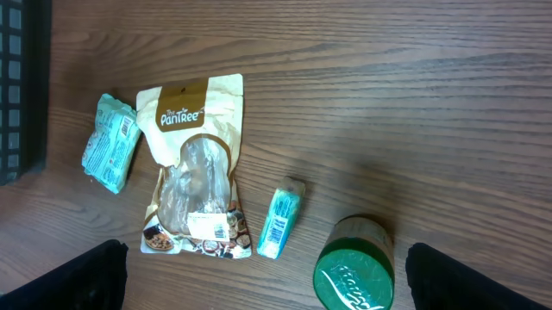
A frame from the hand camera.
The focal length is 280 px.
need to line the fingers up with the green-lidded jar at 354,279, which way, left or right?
Right
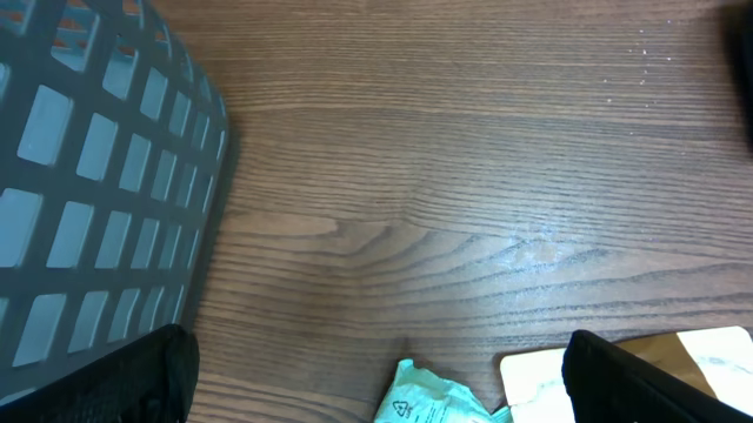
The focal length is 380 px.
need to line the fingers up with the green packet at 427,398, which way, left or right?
Right
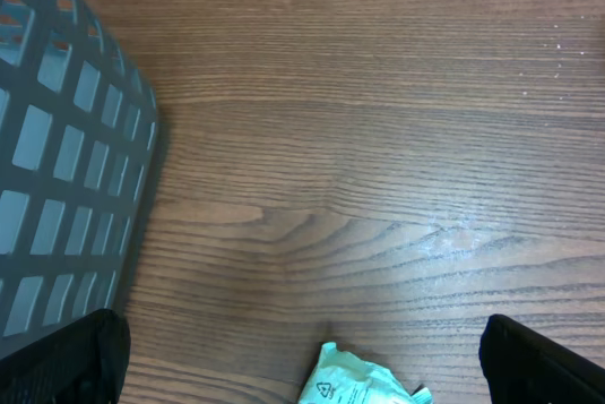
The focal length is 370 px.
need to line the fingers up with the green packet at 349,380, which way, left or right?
Right
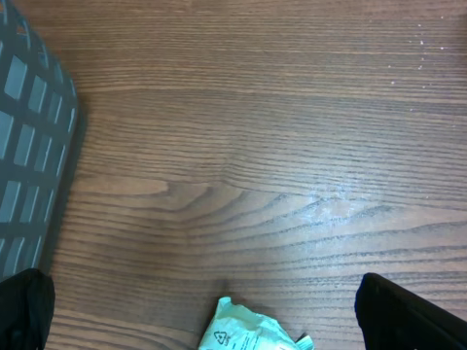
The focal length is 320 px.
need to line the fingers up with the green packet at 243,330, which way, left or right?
Right
